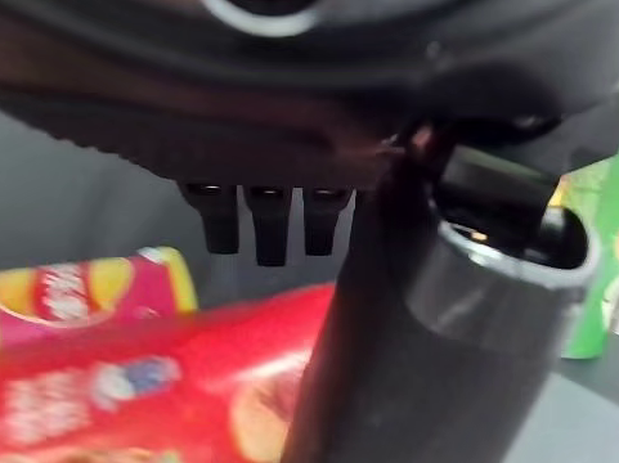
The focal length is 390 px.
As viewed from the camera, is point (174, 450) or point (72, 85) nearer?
point (72, 85)

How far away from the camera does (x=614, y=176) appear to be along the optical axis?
0.644 ft

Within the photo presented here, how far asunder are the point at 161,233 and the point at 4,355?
12.7 centimetres

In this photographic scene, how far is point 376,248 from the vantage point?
6.0 centimetres

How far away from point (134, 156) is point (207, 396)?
2.99 inches

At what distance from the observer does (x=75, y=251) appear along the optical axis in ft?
0.698

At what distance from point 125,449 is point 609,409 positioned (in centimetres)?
19.4

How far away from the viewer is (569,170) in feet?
0.183

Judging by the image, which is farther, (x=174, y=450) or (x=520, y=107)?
(x=174, y=450)

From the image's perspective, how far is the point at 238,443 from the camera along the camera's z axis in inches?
4.51

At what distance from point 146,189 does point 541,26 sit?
214 millimetres

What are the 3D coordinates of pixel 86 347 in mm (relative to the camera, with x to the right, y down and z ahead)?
(-66, 34, 114)

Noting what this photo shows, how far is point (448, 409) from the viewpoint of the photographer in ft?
0.187

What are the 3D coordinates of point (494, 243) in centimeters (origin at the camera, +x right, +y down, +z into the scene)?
(2.9, 0.2, 6.0)

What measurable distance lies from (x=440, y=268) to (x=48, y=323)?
158 mm

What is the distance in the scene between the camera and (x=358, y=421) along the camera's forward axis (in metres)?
0.063

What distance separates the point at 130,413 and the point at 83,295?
0.075 m

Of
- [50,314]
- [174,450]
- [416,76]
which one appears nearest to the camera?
[416,76]

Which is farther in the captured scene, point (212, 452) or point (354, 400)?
point (212, 452)

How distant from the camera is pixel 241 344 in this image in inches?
4.94

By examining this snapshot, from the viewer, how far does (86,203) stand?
0.689 ft

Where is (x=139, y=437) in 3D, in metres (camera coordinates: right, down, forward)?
(-0.046, 0.056, 0.104)

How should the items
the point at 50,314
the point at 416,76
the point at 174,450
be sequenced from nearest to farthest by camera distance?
the point at 416,76 < the point at 174,450 < the point at 50,314
